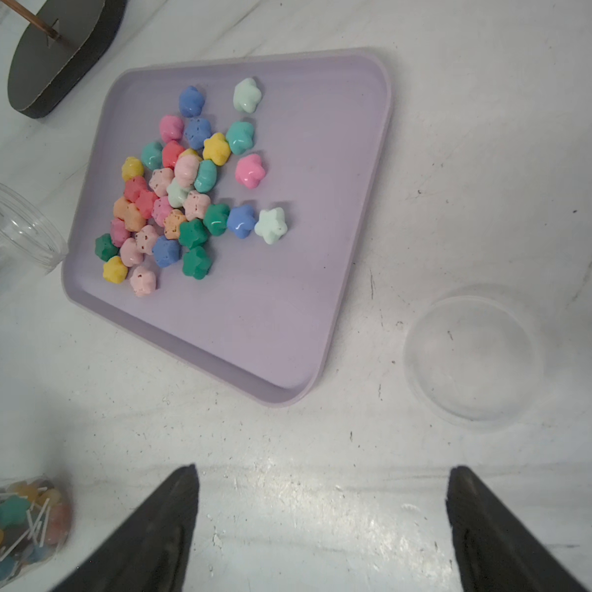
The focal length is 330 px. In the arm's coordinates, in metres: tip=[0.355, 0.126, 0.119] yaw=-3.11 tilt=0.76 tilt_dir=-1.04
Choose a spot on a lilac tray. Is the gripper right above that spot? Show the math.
Lilac tray: pixel (247, 323)
Where the gripper would land: (400, 425)
Offset right in the image ≈ -0.108 m
Offset up in the image ≈ 0.057 m
Image right, in the arm's axes = (cos(yaw), sin(yaw)) = (cos(-3.11), sin(-3.11)) = (-1.000, -0.032)
Image up, in the arm's axes = (-sin(yaw), cos(yaw)) = (0.032, -1.000)
Move = offset right × image right + offset up × image up = -0.108 × (-1.000, -0.032) + 0.057 × (0.032, -1.000) = (0.110, -0.054) m
Target = tip + move = (0.355, 0.126) + (0.110, -0.054) = (0.465, 0.072) m
Distance to move = √(0.110² + (-0.054)²) = 0.123 m
Lined up (within 0.02 m)? 0.123 ≥ 0.02, so no
